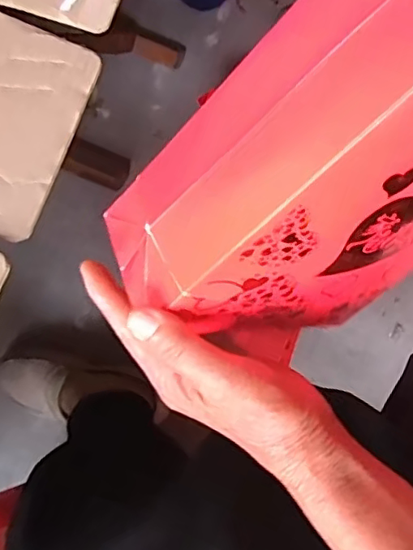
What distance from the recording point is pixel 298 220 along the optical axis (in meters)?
0.254

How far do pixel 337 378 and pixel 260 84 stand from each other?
57.3cm

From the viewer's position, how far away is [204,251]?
0.277m

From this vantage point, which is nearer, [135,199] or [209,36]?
[135,199]

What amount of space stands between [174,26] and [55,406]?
57.3 centimetres

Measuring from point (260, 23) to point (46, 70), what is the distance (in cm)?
53.4

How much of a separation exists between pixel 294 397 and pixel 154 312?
8.8 cm

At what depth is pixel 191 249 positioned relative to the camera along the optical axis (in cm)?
28.1

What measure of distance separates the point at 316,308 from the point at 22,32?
26.5 centimetres

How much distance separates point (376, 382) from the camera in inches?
29.29

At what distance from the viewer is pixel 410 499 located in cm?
30.3

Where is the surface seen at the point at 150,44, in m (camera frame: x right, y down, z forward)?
(-0.080, -0.348, 0.833)

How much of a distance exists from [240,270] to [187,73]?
648 millimetres

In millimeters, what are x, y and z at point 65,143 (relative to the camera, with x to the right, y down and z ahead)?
(-90, -90, 389)

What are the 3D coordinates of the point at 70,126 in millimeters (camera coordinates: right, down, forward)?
(-88, -101, 388)

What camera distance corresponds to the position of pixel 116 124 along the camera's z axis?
874 mm

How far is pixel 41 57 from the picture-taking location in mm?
383

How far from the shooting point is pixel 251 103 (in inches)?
9.99

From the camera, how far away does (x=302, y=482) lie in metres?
0.295
